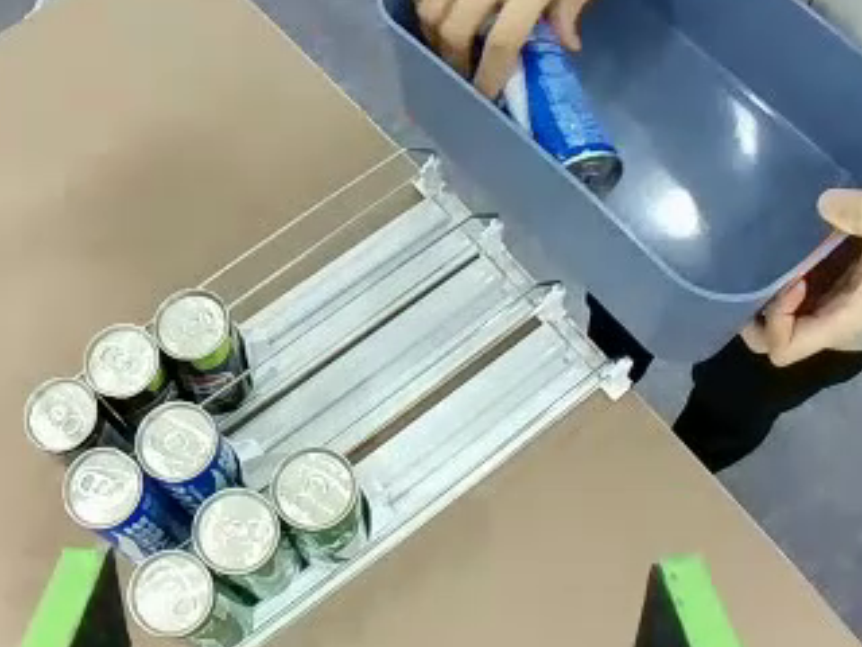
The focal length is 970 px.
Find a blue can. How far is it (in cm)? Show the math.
Location: (184, 451)
Edge pixels: (151, 476), (218, 431)
Span in the image = sqrt((218 - 151)**2 + (476 - 431)**2) = 81 px
Actual span ~ 5.0 cm
Distance from the camera = focal length * actual span / span in the image = 970 * 5.0 / 81 = 59.9 cm
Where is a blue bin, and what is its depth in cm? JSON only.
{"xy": [739, 109], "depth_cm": 59.7}
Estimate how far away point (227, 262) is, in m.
0.80
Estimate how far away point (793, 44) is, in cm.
54.3
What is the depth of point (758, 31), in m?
0.56
